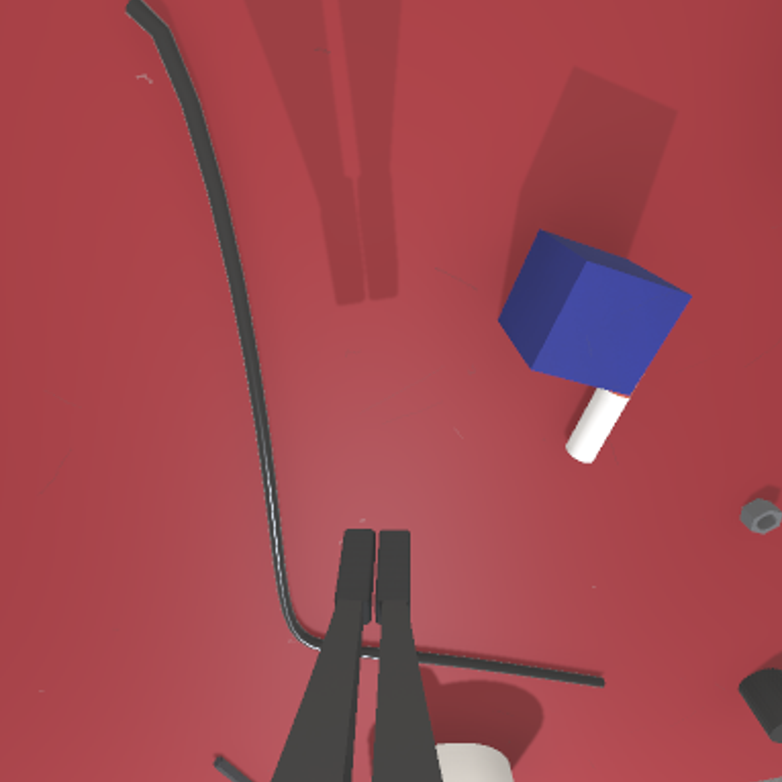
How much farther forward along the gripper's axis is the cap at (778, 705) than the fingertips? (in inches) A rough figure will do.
Estimated 2 in.
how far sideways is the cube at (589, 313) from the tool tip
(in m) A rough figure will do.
Best guess: 0.05 m right.
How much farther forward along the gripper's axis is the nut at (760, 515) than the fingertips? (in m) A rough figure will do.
The nut at (760, 515): 0.06 m.
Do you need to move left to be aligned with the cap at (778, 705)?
No.
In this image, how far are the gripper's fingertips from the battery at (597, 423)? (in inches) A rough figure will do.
Around 3 in to the battery at (597, 423).
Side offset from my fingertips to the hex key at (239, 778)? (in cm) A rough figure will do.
From here, 8 cm left.
